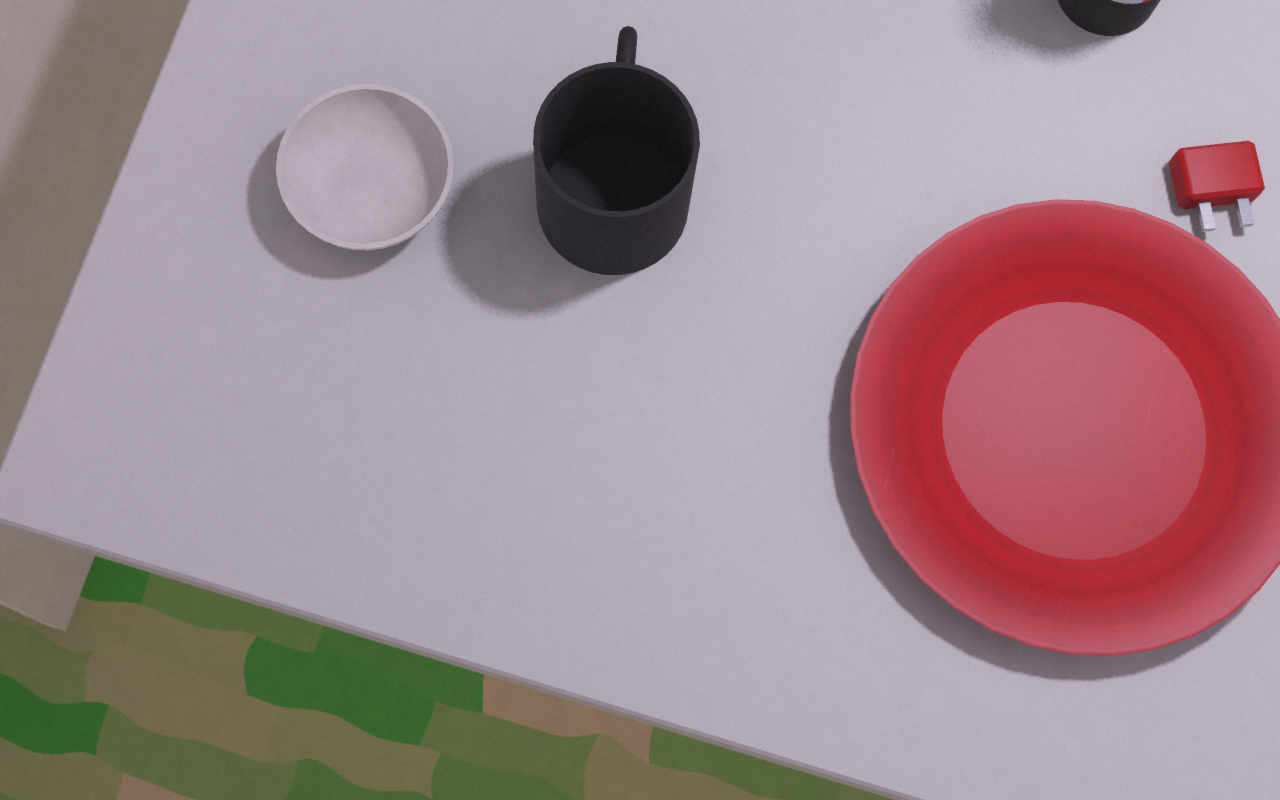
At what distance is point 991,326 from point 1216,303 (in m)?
0.123

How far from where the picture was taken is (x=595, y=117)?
97.3 cm

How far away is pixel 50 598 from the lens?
1639mm

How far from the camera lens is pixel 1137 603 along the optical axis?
0.932 m

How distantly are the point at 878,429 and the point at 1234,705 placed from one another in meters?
0.235

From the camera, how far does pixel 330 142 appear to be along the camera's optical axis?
98.8 cm

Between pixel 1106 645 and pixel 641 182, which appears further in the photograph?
pixel 641 182

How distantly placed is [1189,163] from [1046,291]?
0.356 ft

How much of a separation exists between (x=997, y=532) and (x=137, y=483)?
1.500 ft

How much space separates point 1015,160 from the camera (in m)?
1.008

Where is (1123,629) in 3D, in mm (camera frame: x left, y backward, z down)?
(-250, -923, 119)

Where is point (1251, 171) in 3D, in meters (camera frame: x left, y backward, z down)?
(-0.340, -0.990, -0.127)

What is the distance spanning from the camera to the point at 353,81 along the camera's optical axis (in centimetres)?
100.6

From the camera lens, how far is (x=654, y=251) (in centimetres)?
96.3

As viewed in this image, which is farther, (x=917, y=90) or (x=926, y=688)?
(x=917, y=90)

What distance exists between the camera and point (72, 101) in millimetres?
1357
